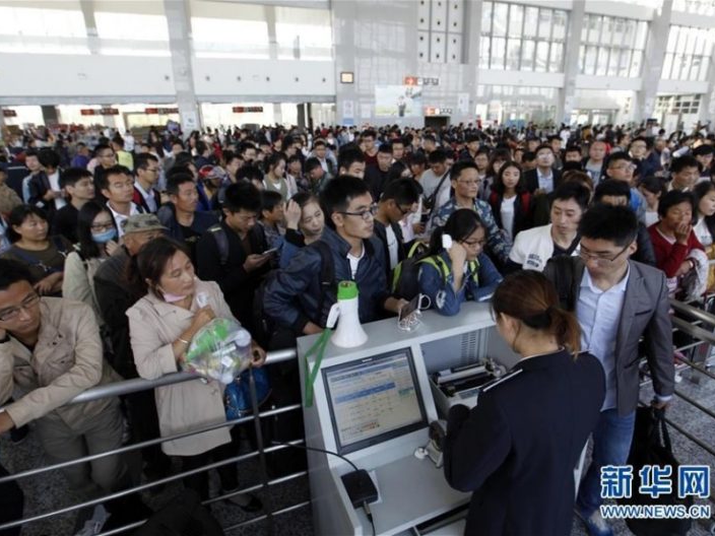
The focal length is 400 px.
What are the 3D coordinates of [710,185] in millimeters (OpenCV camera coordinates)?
(2627, -617, 3034)

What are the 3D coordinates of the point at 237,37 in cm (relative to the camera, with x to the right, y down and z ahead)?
(-491, -941, 1618)

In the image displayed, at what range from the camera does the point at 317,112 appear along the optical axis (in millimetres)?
20413

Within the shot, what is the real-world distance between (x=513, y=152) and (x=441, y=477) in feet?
25.3

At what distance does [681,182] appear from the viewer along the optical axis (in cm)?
411

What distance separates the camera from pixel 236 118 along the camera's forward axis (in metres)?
18.4

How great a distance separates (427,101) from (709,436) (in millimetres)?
19254

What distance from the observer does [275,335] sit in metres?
1.95

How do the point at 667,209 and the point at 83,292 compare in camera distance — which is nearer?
the point at 83,292

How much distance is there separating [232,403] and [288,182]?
4.27 metres

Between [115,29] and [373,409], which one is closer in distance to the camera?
[373,409]

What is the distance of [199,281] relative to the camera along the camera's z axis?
6.35 feet

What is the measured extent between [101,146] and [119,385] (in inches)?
223

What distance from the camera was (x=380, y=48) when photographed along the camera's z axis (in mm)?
17930

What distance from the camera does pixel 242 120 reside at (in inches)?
731

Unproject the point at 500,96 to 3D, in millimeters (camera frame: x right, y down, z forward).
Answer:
(7491, -9003, 21192)

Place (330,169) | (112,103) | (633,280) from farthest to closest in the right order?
(112,103), (330,169), (633,280)

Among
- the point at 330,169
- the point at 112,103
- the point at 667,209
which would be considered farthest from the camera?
the point at 112,103

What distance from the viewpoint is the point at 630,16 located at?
22.4 metres

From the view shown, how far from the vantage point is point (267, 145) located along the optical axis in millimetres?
9791

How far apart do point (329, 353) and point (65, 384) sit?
1011 mm

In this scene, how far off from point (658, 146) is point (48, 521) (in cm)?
1112

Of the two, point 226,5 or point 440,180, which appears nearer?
point 440,180
